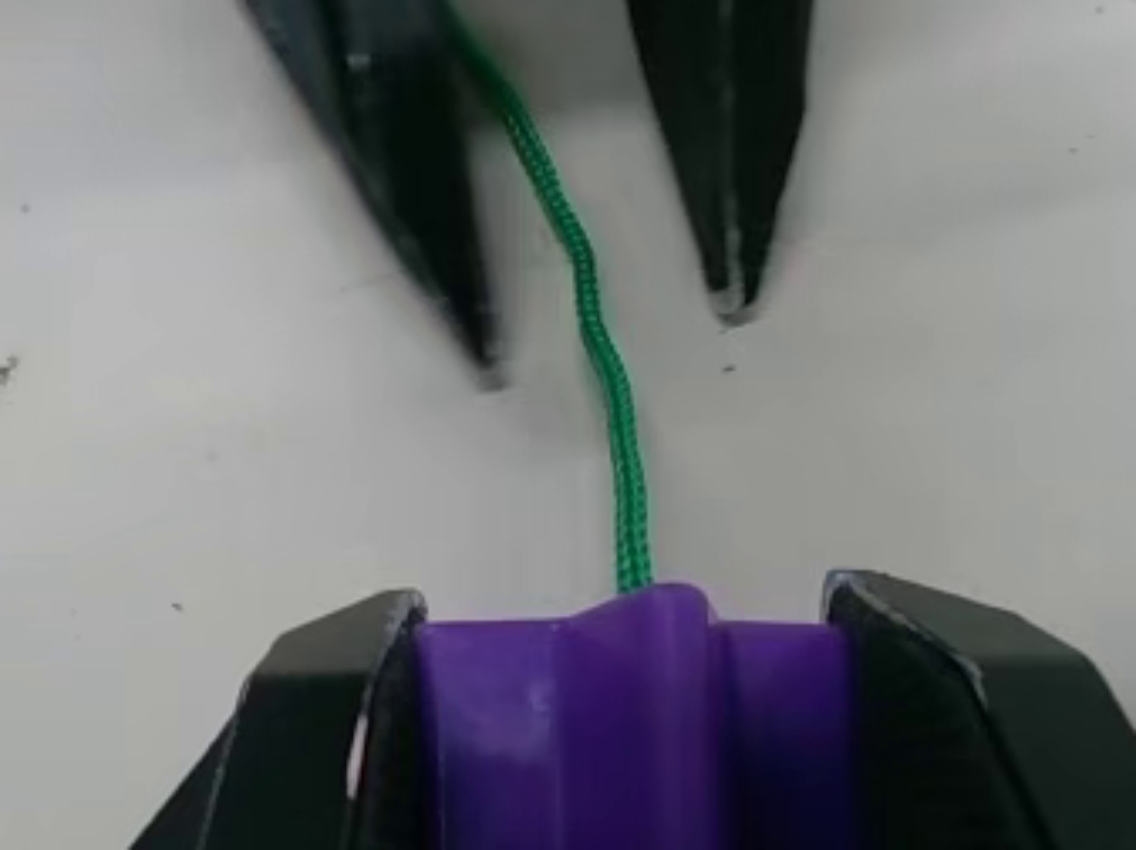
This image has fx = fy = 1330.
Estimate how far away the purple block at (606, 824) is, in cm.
8.7
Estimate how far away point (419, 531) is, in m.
0.12
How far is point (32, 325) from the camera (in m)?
0.13
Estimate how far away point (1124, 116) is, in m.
0.13
